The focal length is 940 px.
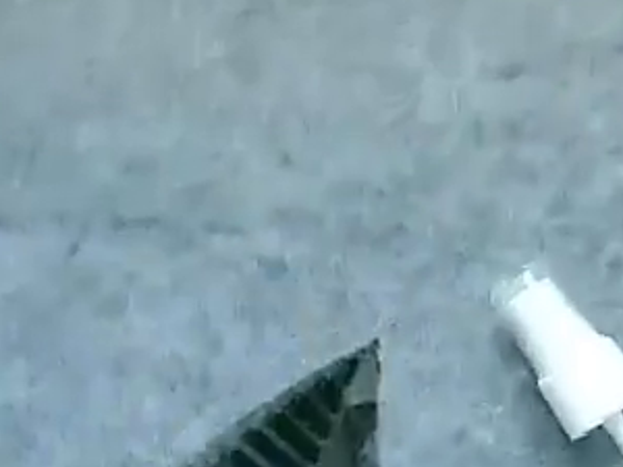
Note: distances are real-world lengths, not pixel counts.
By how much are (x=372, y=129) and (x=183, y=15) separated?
7.5cm

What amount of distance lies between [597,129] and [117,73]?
0.15 m

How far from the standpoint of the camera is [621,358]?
0.22m

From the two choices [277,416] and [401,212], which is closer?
[277,416]

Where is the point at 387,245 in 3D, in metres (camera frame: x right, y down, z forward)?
(0.021, 0.003, 0.260)

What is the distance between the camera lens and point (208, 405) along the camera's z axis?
0.26m

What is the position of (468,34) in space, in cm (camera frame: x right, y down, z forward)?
(4.6, -5.9, 27.4)

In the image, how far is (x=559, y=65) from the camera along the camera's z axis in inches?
10.37

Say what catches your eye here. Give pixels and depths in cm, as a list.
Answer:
- carpet (156, 108): 29.2 cm

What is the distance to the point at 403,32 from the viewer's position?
0.28 metres

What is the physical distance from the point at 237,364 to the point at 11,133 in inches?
4.20

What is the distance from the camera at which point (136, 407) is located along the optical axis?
264 millimetres

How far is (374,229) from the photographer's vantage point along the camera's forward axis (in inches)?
10.32

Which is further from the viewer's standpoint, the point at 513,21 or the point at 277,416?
the point at 513,21

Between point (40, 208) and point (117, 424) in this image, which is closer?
point (117, 424)

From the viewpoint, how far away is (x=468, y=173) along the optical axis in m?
0.26

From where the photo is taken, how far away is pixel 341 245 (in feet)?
0.86

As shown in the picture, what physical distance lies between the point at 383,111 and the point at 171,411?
0.340ft
